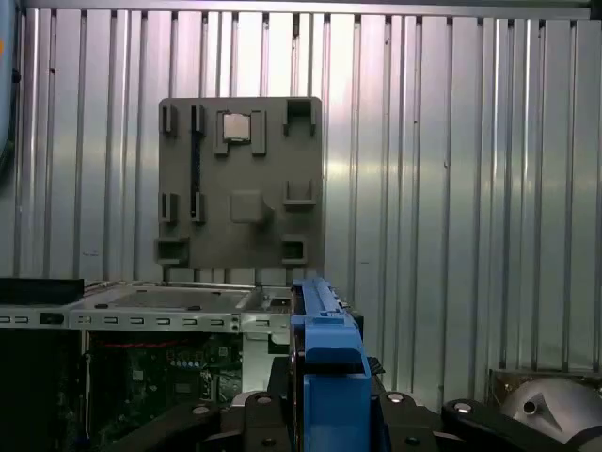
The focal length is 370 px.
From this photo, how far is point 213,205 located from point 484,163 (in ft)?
1.16

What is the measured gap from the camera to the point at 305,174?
1.556 ft

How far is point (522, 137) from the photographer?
0.48m

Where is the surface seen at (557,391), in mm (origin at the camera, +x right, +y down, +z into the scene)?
(325, 202, 463)

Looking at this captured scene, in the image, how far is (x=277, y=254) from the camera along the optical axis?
47.4 centimetres

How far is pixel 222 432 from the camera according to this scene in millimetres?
104

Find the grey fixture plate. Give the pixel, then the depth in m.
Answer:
[241,180], 0.473 m

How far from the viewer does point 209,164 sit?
47.3cm

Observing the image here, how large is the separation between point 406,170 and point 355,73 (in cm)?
14.4

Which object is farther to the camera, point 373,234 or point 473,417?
point 373,234

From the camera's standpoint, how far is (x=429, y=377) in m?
0.48

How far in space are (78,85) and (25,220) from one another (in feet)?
0.63

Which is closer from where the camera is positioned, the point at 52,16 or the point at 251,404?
the point at 251,404

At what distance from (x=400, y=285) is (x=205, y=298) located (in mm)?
244

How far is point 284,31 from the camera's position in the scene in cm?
48.5

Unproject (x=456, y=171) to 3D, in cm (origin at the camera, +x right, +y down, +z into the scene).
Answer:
(20.5, -7.6, 48.2)

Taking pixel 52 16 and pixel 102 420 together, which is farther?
pixel 52 16

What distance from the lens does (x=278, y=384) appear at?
0.13 m
